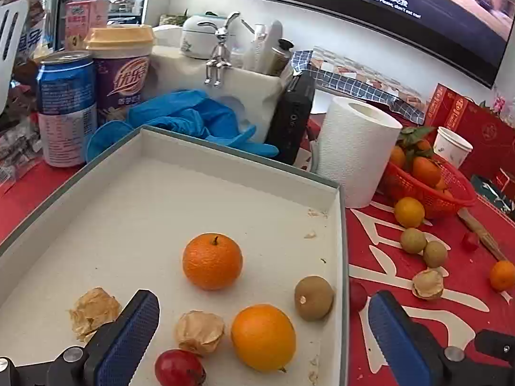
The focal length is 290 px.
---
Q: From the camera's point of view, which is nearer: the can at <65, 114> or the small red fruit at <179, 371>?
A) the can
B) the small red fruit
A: B
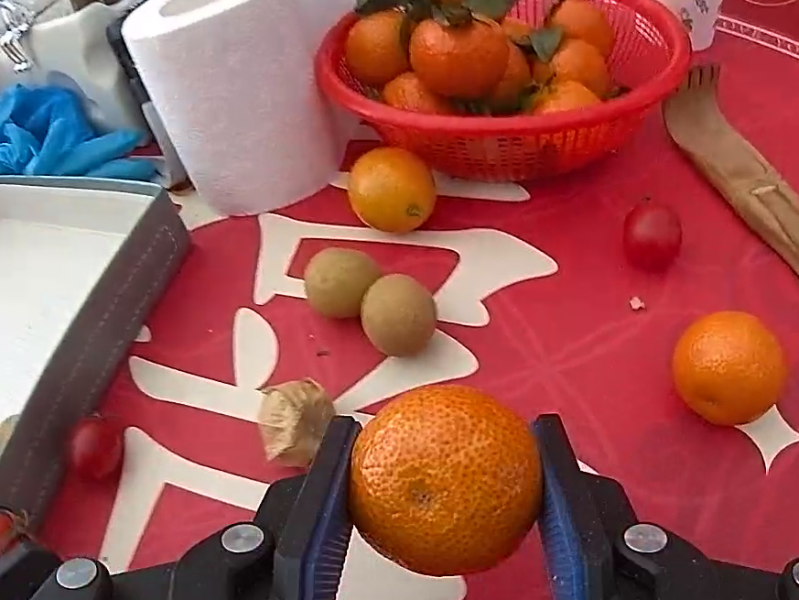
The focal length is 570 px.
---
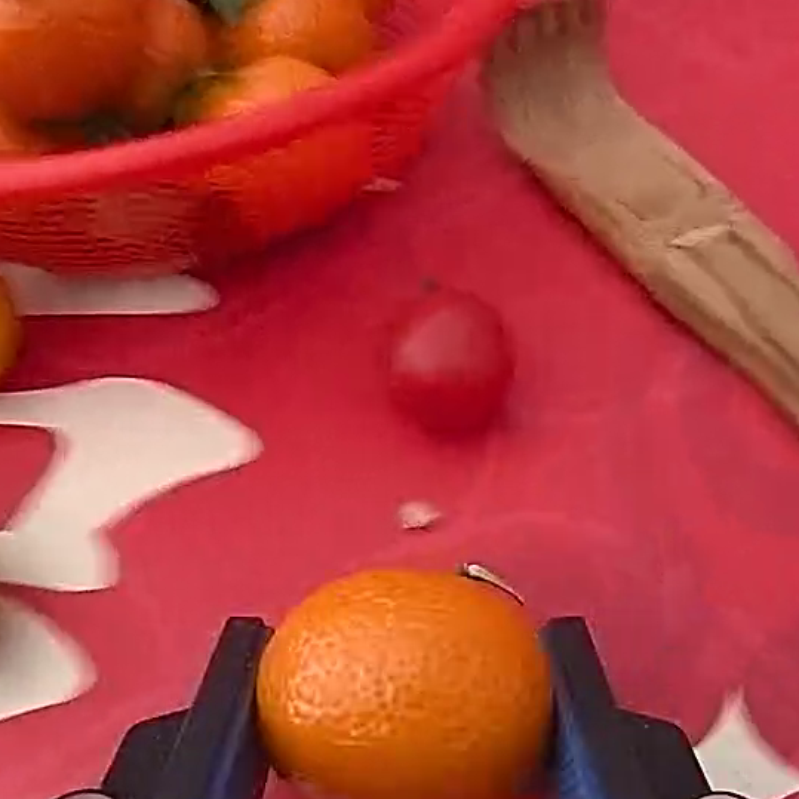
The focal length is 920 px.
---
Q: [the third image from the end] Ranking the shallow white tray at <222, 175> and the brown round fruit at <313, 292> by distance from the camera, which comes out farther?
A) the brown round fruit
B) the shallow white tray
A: B
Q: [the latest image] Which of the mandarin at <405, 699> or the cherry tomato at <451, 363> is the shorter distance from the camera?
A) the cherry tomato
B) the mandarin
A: B
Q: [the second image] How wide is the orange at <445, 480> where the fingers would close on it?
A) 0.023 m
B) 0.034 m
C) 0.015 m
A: B
